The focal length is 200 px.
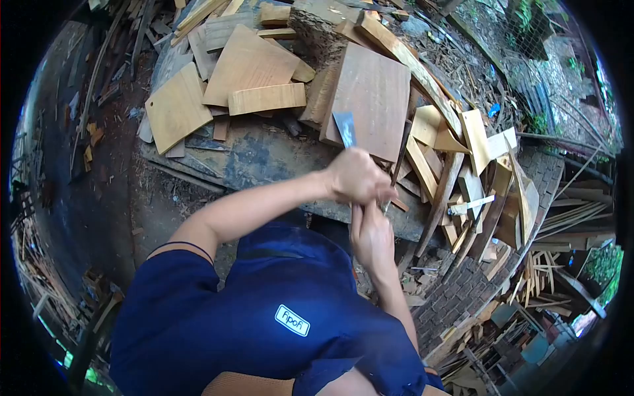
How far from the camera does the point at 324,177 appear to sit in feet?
1.084

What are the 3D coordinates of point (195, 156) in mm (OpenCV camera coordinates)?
(-367, -126, 513)

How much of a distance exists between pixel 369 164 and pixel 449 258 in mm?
2080

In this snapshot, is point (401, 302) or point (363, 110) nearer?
point (401, 302)

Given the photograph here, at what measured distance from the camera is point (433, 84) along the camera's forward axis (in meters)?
0.419

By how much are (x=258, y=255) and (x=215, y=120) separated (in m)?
0.386

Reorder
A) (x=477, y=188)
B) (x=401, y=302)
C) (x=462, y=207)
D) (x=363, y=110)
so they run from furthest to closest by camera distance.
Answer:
(x=477, y=188) > (x=462, y=207) > (x=363, y=110) > (x=401, y=302)

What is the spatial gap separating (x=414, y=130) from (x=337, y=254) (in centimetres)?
46.1

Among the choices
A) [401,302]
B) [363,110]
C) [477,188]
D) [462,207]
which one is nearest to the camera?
[401,302]

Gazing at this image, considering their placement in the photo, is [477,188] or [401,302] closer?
[401,302]

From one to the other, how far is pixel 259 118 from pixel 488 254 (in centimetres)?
127.5

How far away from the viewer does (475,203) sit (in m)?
0.614

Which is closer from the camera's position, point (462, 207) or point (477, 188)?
point (462, 207)

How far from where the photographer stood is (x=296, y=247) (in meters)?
0.376

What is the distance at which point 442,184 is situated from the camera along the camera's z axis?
0.613 metres

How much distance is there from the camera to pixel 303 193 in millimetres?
311

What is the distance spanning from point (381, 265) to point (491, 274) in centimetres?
137.1

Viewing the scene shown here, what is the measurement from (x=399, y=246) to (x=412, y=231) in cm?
81.3

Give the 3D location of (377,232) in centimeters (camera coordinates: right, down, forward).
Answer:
(9.3, 5.3, 31.1)

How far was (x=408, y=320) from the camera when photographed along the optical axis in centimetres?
30.0

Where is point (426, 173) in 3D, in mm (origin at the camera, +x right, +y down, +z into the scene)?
(361, -86, 611)

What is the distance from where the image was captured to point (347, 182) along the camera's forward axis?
31.6cm

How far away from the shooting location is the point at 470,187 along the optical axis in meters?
0.612
